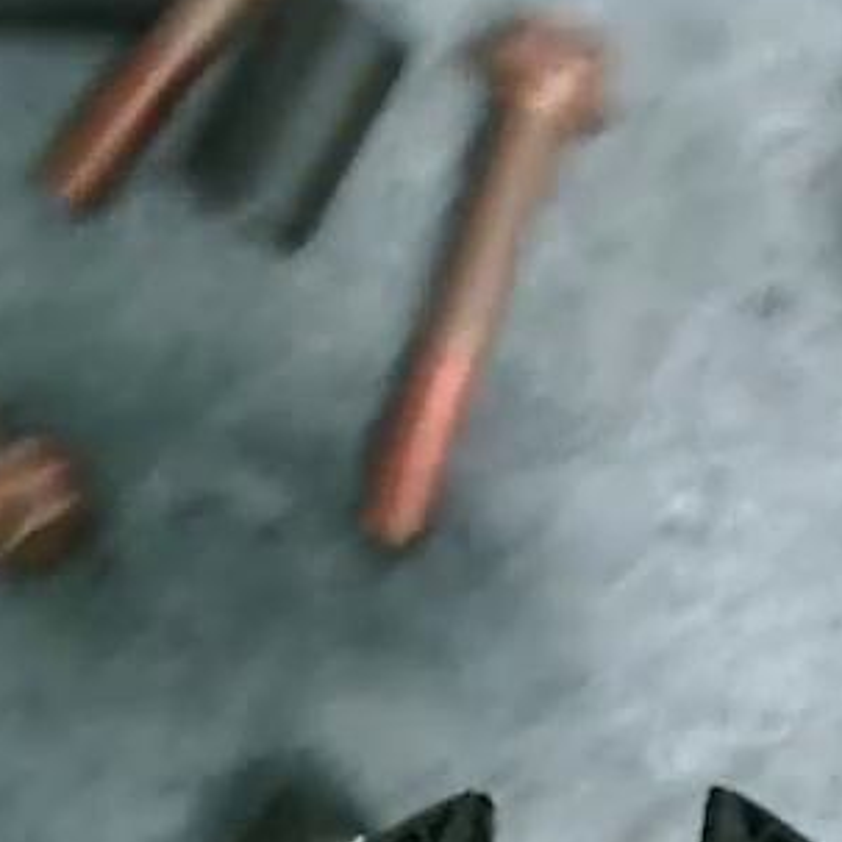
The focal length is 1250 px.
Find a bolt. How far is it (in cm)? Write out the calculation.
Pixel: (473, 276)
Opposite edges: (418, 536), (555, 21)
Span in pixels = √((555 - 418)² + (536 - 21)²) = 533 px
Actual span ≈ 7.1 cm
Depth = focal length × actual span / span in pixels = 1250 × 7.1 / 533 = 16.7 cm
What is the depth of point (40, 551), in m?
0.161
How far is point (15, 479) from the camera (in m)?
0.156
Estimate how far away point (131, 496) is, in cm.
17.0
